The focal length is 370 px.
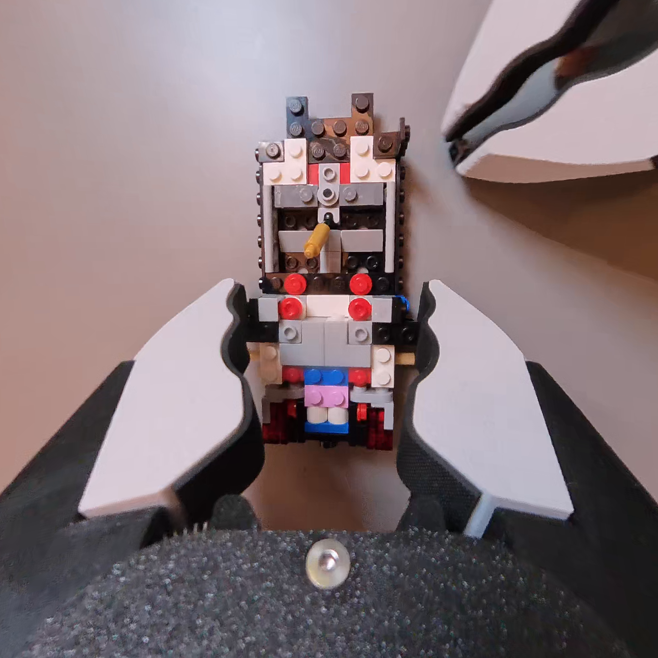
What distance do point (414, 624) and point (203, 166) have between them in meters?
0.157

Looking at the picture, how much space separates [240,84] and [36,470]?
14.4 cm

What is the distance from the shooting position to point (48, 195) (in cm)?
15.6

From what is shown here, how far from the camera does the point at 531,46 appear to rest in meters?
0.090

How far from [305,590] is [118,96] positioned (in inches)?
7.19

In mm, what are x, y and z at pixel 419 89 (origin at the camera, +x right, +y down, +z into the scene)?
(34, -91, 134)

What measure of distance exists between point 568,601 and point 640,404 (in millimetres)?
129

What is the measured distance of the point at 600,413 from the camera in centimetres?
14.3

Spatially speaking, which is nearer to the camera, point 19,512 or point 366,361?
point 19,512

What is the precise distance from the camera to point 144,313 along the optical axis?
6.26 inches

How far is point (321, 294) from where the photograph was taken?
0.138 meters

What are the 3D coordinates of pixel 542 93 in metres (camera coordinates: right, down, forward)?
(0.078, -0.087, 0.129)

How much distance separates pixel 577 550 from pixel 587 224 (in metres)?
0.121

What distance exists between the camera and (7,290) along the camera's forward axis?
16.5 cm

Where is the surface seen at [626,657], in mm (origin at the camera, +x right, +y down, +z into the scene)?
(34, 37, 43)

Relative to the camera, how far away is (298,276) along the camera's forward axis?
0.135 metres

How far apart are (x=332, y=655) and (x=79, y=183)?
0.599ft

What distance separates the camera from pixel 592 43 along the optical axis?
0.115 meters

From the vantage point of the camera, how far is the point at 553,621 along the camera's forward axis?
4.6 cm
